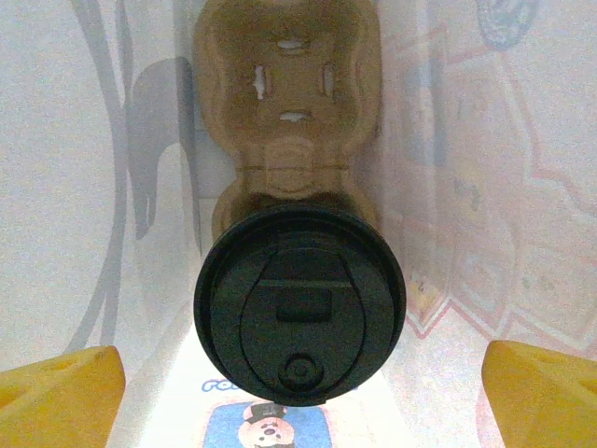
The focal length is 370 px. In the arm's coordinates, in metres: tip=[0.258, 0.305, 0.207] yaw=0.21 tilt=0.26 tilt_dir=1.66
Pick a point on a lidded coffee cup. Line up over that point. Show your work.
Lidded coffee cup: at (298, 303)
Going straight down, the gripper lands at: (299, 305)
Error right in the picture ≈ 0.000 m
Error up in the picture ≈ 0.001 m
Picture right, in the arm's axes = (cos(yaw), sin(yaw)) = (cos(0.21), sin(0.21)) = (0.978, 0.208)
Picture up, in the arm's axes = (-sin(yaw), cos(yaw)) = (-0.208, 0.978)
Move = error right × picture right + error up × picture up = 0.000 × (0.978, 0.208) + 0.001 × (-0.208, 0.978) = (0.000, 0.001) m
Target = tip + move = (0.258, 0.305) + (0.000, 0.001) = (0.258, 0.306) m
Distance to move = √(0.000² + 0.001²) = 0.001 m
Lined up already (within 0.02 m)? 0.001 < 0.02, so yes
